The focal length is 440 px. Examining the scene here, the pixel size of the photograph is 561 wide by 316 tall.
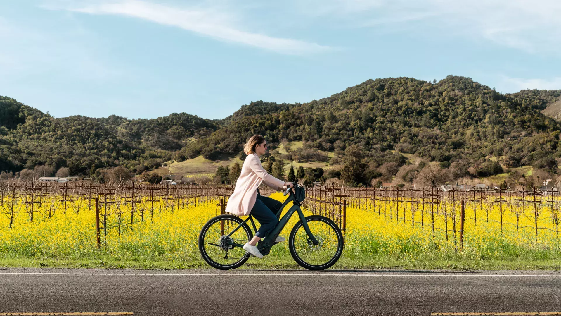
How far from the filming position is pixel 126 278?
6.55 m

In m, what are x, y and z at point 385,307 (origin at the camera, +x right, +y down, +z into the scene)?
(1.17, 1.67, 4.94)

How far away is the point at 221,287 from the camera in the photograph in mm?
5820

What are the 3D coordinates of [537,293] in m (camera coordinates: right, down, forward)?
(3.30, 1.74, 5.69)

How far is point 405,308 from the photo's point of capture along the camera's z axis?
491cm

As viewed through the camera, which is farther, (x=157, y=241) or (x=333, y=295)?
(x=157, y=241)

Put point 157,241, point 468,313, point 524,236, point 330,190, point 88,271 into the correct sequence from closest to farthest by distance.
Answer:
1. point 468,313
2. point 88,271
3. point 157,241
4. point 524,236
5. point 330,190

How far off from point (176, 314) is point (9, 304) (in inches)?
77.5

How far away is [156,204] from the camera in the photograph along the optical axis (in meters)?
29.6

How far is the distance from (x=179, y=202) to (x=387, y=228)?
2209 centimetres

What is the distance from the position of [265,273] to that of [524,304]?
3537 millimetres

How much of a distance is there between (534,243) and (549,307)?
819 centimetres

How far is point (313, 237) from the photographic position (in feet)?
23.0

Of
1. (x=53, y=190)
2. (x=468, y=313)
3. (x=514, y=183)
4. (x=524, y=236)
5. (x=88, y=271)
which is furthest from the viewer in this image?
(x=514, y=183)

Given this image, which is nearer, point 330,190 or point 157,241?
point 157,241

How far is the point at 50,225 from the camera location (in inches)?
510

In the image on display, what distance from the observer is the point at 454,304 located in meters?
5.11

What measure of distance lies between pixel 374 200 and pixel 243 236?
2458 cm

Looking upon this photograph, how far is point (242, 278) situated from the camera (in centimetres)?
645

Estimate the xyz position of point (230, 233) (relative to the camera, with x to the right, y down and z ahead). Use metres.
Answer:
(-0.77, 1.15, 6.79)

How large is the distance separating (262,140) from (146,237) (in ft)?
18.6

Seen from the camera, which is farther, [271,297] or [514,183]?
[514,183]

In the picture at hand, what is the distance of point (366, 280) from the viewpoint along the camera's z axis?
6438 mm
